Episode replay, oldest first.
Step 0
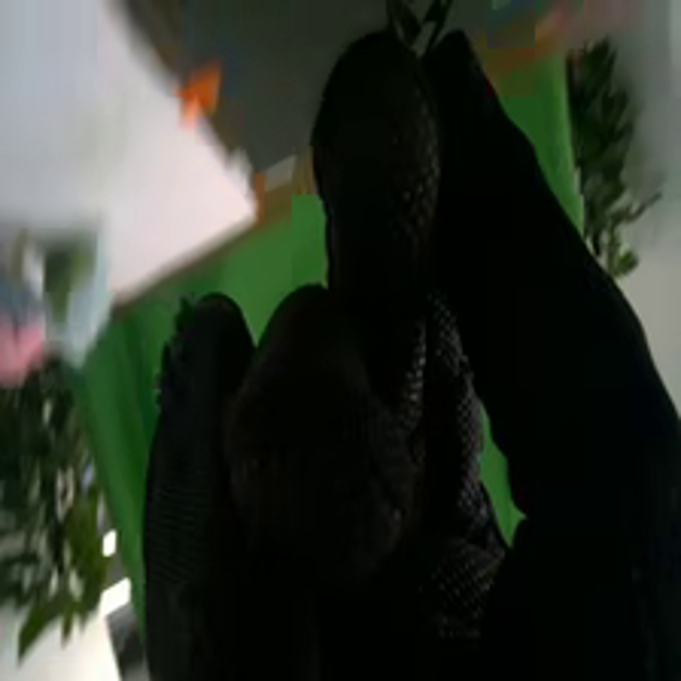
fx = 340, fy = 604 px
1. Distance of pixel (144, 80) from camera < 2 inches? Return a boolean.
false
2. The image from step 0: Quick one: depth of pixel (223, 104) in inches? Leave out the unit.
7.2
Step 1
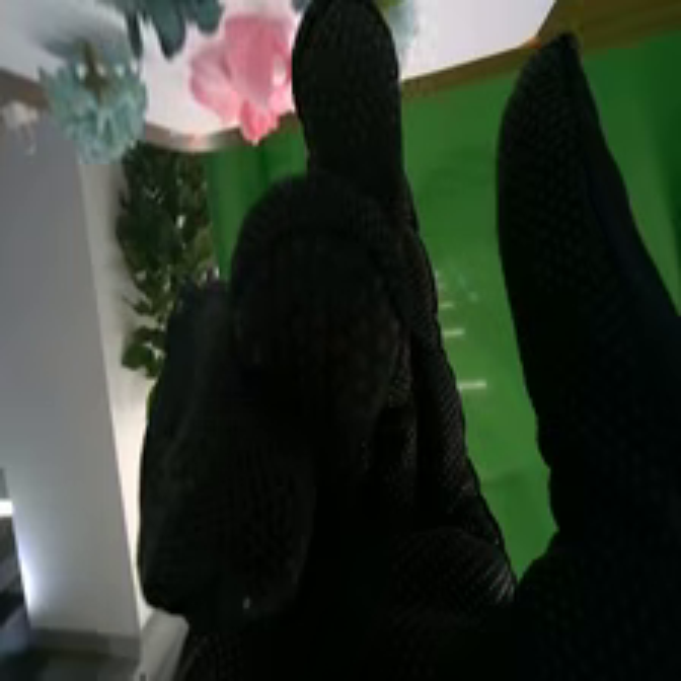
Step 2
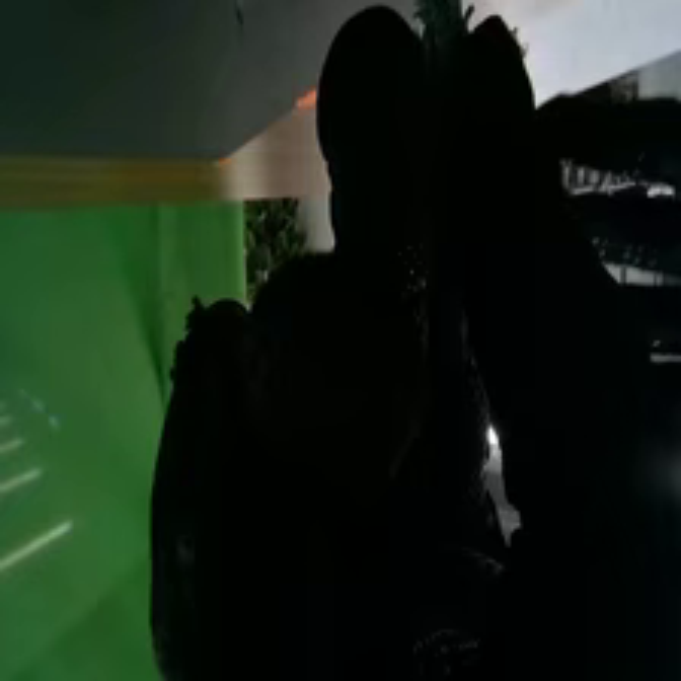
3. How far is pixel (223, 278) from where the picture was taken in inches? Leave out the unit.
54.2
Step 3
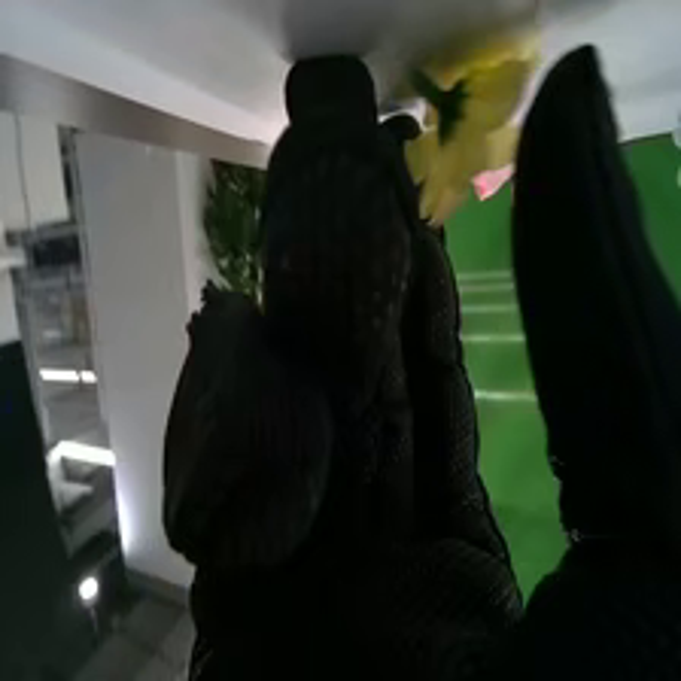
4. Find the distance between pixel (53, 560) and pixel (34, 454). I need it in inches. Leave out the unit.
5.0
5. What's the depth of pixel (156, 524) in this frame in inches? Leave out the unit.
116.7
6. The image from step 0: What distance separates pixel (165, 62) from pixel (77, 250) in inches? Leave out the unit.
5.0
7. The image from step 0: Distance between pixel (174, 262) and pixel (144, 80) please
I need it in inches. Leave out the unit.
9.0
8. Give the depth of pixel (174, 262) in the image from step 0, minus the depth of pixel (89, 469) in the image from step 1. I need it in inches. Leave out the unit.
-86.9
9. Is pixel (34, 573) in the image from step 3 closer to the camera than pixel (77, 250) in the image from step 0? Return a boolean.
false
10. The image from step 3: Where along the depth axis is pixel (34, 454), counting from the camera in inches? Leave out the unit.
25.8
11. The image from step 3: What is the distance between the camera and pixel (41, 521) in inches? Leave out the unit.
26.0
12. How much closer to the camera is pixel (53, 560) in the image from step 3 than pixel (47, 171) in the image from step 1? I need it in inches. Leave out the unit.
67.2
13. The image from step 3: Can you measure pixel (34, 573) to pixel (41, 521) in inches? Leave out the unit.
2.1
